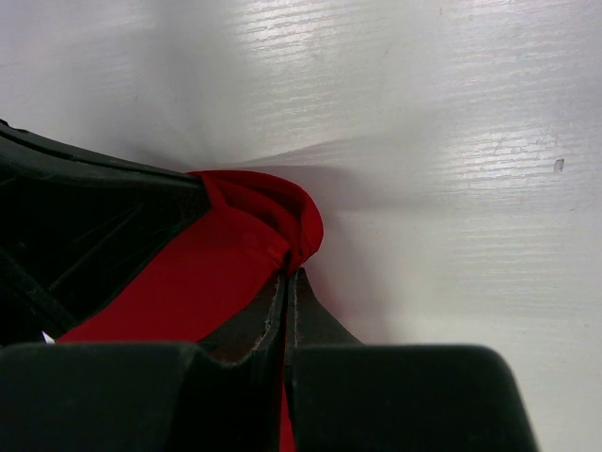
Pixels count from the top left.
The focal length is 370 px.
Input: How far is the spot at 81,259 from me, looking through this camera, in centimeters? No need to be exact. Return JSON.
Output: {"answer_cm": 14}
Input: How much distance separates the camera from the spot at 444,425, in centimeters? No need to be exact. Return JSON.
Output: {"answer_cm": 3}
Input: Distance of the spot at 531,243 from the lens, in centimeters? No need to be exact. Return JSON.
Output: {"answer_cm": 17}
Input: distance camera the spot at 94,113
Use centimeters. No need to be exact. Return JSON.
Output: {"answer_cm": 18}
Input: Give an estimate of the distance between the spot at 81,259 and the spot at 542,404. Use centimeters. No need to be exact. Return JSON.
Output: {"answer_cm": 25}
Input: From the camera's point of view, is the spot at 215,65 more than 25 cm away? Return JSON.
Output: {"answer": false}
